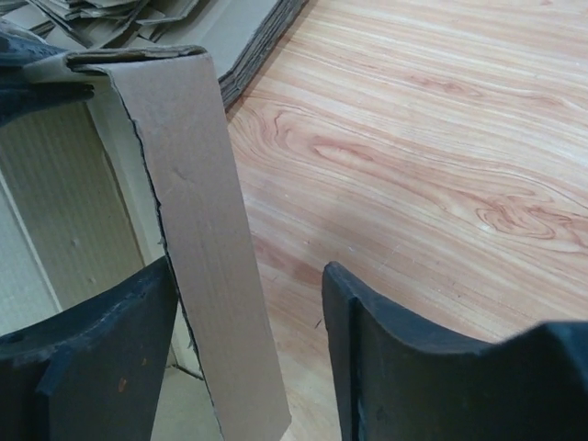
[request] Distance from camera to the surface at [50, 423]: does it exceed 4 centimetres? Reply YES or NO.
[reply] YES.
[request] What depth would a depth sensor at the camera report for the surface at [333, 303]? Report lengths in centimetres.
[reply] About 12.5 centimetres.
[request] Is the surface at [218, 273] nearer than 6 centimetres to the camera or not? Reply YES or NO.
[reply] NO.
